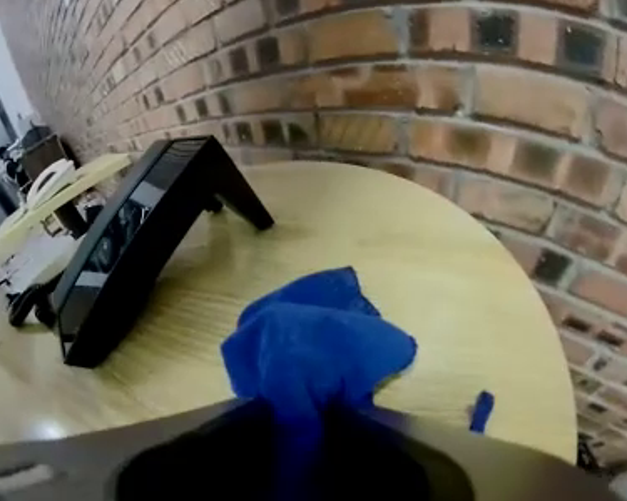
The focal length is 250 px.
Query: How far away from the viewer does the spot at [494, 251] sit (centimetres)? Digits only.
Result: 18.2
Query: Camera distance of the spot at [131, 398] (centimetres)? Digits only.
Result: 12.2
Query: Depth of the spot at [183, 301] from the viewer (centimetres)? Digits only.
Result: 18.7
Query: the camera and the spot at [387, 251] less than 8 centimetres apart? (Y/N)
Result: N
